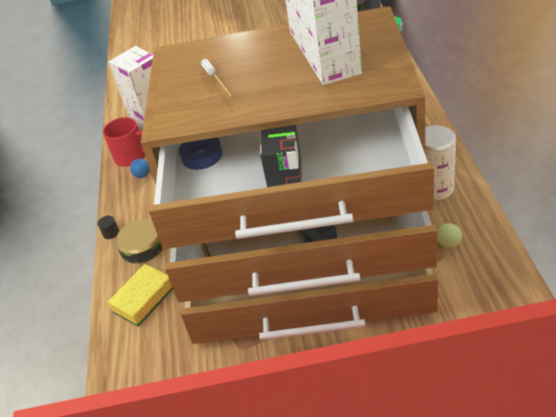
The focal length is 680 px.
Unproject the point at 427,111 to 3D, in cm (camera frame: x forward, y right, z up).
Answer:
(140.2, 30.3, 19.7)

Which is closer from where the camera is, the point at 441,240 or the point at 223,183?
the point at 223,183

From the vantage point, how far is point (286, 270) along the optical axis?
3.140 feet

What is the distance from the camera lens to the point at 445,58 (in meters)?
2.770

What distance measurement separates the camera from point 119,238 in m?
1.213

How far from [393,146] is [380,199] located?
0.501 feet

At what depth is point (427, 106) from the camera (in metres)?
1.415

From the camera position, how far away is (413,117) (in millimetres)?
1013

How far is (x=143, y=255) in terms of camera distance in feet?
3.912

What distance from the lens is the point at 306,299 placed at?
3.247ft

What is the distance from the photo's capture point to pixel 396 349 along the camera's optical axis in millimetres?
783

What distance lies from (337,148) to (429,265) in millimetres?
225

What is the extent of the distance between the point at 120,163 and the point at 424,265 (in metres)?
0.720

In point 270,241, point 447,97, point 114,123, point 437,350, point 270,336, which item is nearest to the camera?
point 437,350

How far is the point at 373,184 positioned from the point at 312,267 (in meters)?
0.153

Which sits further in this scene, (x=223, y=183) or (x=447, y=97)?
(x=447, y=97)

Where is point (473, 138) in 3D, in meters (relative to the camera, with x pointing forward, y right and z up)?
(2.390, 0.675, 0.241)
